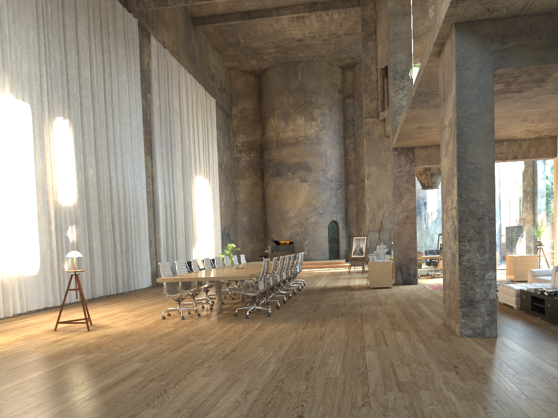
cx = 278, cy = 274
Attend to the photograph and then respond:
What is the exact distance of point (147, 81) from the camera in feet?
53.9

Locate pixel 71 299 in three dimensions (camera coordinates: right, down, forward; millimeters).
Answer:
(-4947, 605, 11396)

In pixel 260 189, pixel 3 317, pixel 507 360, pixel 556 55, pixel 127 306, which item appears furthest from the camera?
pixel 260 189

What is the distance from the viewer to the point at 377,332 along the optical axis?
21.6 ft

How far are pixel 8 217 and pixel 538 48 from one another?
368 inches

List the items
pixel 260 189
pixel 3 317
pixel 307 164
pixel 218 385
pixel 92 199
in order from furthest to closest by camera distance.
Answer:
1. pixel 260 189
2. pixel 307 164
3. pixel 92 199
4. pixel 3 317
5. pixel 218 385

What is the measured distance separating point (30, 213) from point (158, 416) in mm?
8131

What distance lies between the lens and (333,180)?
27.6 metres

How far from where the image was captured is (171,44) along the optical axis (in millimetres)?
18784

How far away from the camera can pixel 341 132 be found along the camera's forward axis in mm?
28131

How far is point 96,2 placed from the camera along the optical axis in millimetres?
12941

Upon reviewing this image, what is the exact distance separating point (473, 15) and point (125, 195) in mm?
10954

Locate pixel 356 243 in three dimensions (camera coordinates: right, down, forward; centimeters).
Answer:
(310, -120, 1910)

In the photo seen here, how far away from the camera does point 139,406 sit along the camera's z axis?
3798 millimetres

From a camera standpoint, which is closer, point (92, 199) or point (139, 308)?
point (139, 308)

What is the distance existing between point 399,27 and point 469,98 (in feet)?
28.7

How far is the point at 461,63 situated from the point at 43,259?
8.98m

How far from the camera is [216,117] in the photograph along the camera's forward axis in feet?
81.0

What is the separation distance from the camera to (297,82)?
26.9 m

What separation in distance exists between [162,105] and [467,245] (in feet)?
46.4

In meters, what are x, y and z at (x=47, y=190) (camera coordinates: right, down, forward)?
(-5.16, -1.85, 10.69)

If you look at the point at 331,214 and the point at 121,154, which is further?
the point at 331,214

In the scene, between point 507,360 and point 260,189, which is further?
point 260,189
